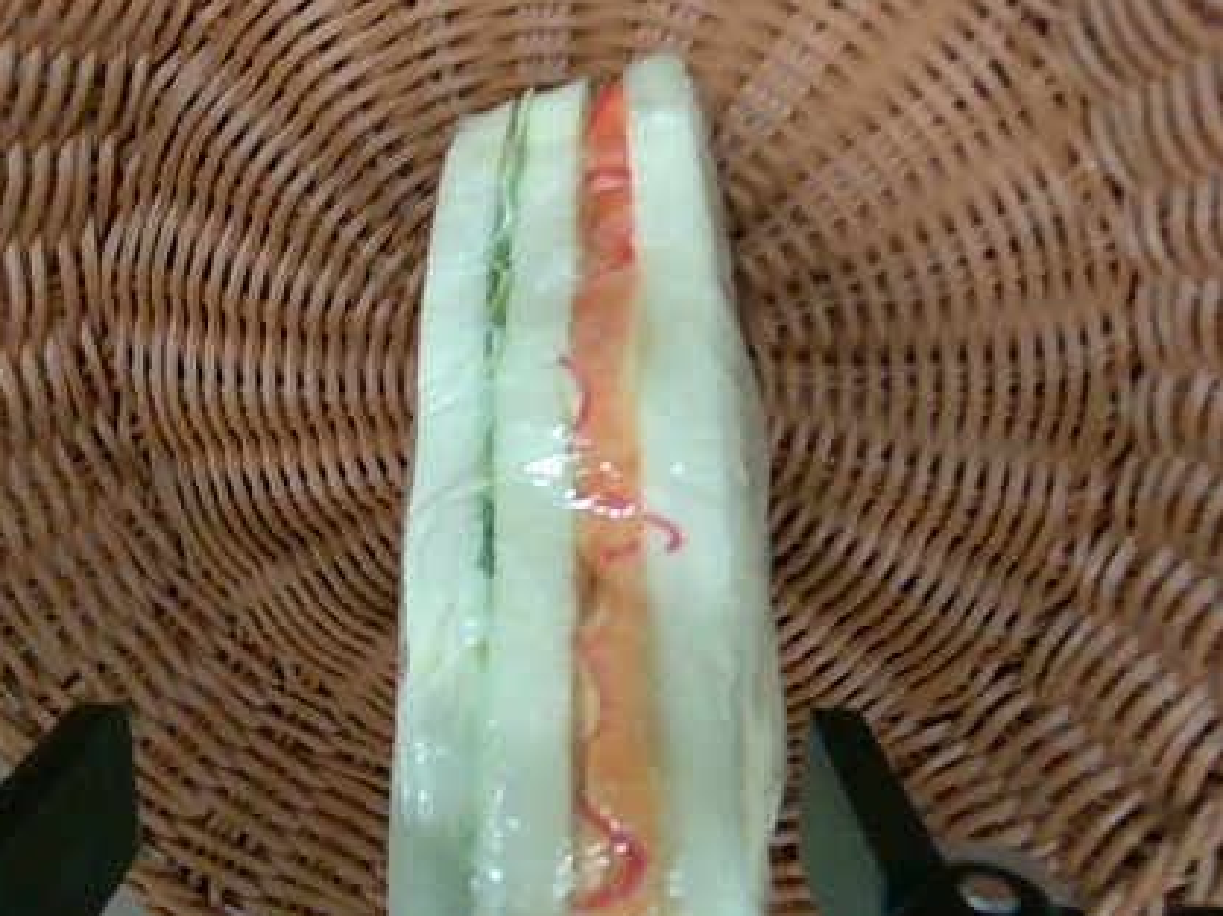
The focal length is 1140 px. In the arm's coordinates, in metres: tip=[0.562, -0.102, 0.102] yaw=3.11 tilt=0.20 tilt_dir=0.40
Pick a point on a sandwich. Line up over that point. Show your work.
Sandwich: at (583, 580)
Where the gripper would land: (476, 724)
Error right in the image ~ 0.015 m
Error up in the image ~ 0.021 m
Image right, in the arm's axes = (cos(yaw), sin(yaw)) = (cos(3.11), sin(3.11)) = (-1.000, 0.032)
Image up, in the arm's axes = (-sin(yaw), cos(yaw)) = (-0.032, -1.000)
Move = error right * image right + error up * image up = 0.015 * (-1.000, 0.032) + 0.021 * (-0.032, -1.000) = (-0.016, -0.021) m
Target = tip + move = (0.562, -0.102) + (-0.016, -0.021) = (0.546, -0.123) m
Distance to move = sqrt((-0.016)**2 + (-0.021)**2) = 0.026 m
Lined up before the move (within 0.02 m)? 0.026 >= 0.02, so no
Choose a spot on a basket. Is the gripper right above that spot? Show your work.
Basket: at (1022, 229)
Where the gripper would land: (476, 724)
Error right in the image ~ 0.087 m
Error up in the image ~ 0.061 m
Image right, in the arm's axes = (cos(yaw), sin(yaw)) = (cos(3.11), sin(3.11)) = (-1.000, 0.032)
Image up, in the arm's axes = (-sin(yaw), cos(yaw)) = (-0.032, -1.000)
Move = error right * image right + error up * image up = 0.087 * (-1.000, 0.032) + 0.061 * (-0.032, -1.000) = (-0.089, -0.058) m
Target = tip + move = (0.562, -0.102) + (-0.089, -0.058) = (0.473, -0.160) m
Distance to move = sqrt((-0.089)**2 + (-0.058)**2) = 0.106 m
Lined up (within 0.02 m)? 0.106 >= 0.02, so no
